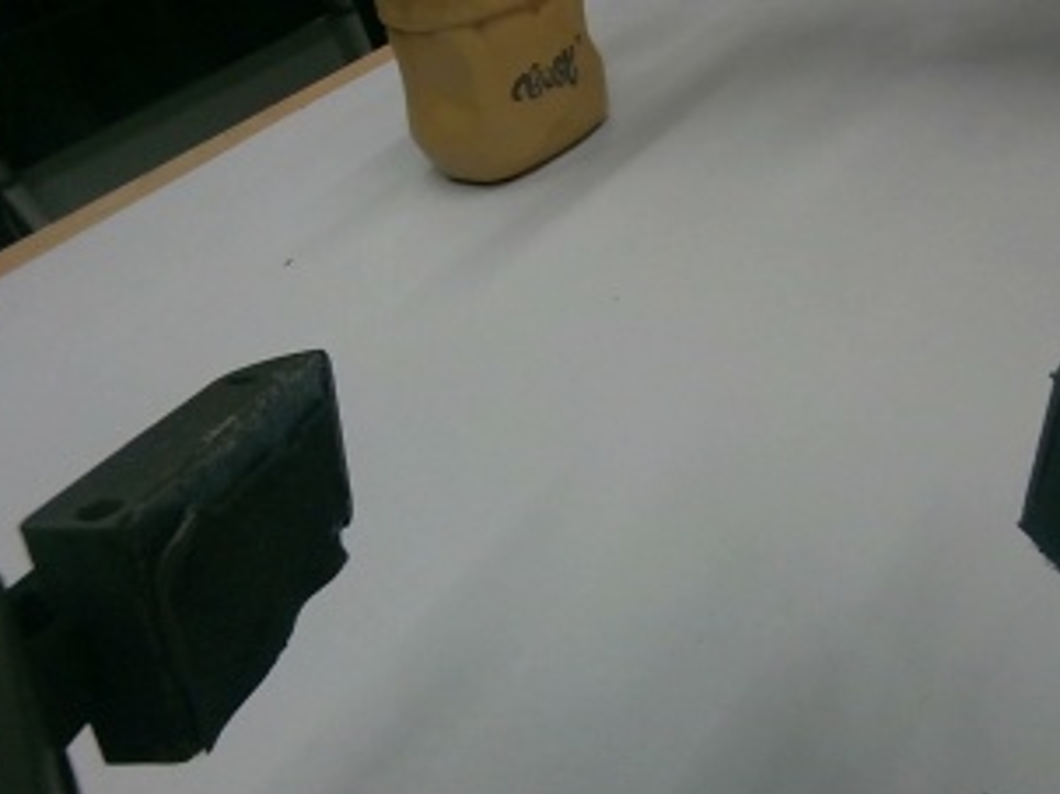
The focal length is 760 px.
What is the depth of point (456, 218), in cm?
29.5
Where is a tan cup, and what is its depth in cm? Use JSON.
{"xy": [495, 57], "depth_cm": 27.6}
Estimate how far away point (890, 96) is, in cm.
29.8
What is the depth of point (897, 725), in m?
0.131
